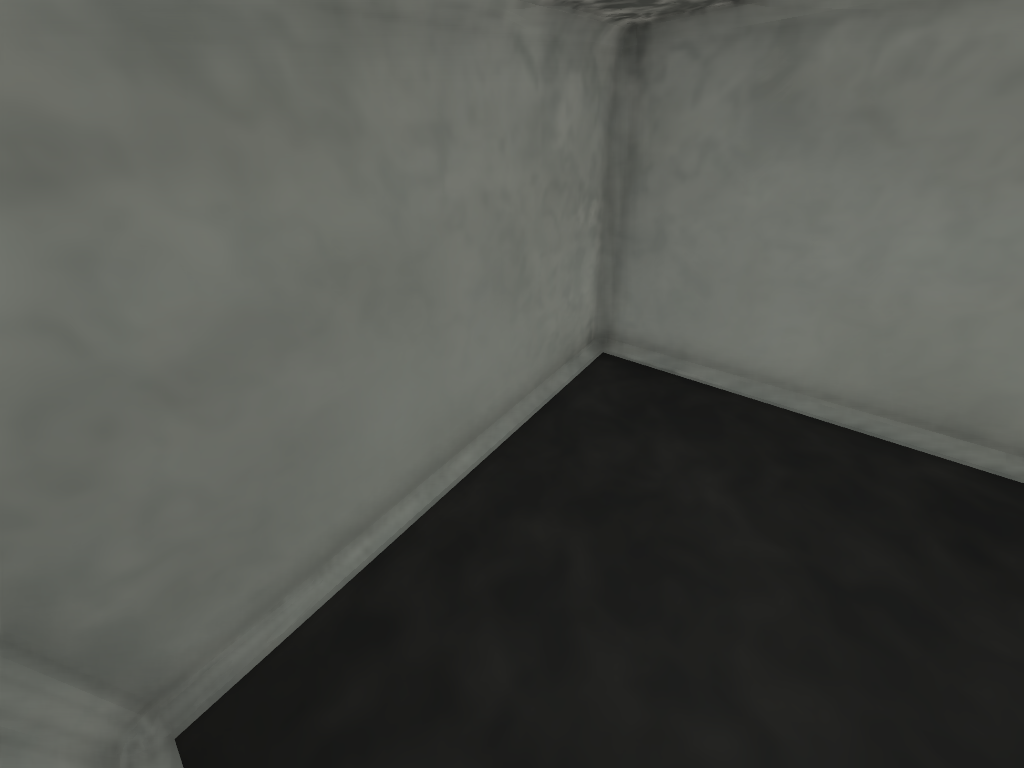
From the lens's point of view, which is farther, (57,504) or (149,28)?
(57,504)

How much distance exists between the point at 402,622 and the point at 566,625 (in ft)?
0.37

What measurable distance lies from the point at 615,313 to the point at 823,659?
0.39 meters

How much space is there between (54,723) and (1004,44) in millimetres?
646

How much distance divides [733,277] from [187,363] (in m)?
0.46

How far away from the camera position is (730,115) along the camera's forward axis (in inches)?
12.78

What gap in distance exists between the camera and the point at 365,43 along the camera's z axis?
18.2 cm

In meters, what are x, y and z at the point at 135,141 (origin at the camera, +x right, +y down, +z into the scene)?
(-0.141, -0.091, 0.135)

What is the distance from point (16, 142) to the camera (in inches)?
4.58

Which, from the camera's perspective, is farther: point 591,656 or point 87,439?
point 591,656

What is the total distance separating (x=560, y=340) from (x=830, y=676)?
0.35 metres

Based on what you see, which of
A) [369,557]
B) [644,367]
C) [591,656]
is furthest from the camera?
[644,367]

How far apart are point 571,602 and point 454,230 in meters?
0.28

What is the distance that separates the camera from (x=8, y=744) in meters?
0.15

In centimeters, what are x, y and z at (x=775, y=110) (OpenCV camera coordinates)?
(22.3, -23.1, 30.5)

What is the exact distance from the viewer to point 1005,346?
0.29m

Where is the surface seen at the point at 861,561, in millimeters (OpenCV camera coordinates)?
(255, 129, 263)

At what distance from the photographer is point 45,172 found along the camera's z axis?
12.2 centimetres

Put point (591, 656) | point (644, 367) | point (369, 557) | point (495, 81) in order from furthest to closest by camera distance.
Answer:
point (644, 367), point (369, 557), point (495, 81), point (591, 656)

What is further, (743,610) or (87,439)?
(743,610)

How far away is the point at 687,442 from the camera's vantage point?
1.208 feet

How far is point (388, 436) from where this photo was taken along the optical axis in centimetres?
28.1

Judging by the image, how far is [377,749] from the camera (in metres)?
0.20
